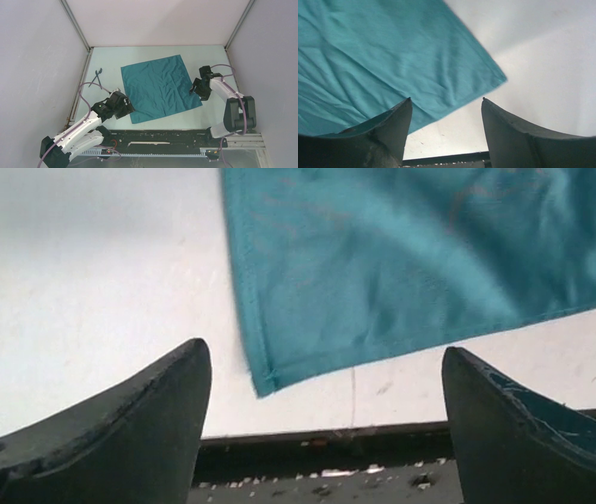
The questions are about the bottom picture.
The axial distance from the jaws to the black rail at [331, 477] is 2 centimetres.
